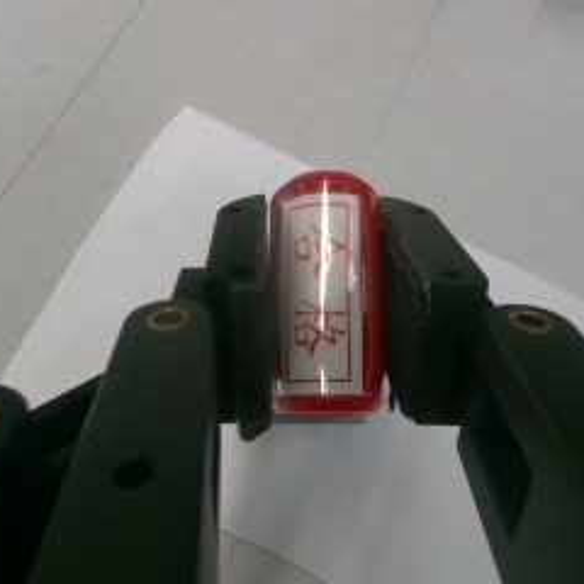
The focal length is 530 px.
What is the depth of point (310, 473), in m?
0.139
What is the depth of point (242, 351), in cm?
8.7
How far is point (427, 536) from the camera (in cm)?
13.7
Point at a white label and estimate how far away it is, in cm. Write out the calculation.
Pixel: (322, 295)
Endpoints: (319, 195), (319, 392)
Span in pixels = 392 - 195 = 197 px
Physical span ≈ 3.8 cm
Depth = focal length * physical span / span in pixels = 530 * 3.8 / 197 = 10.2 cm
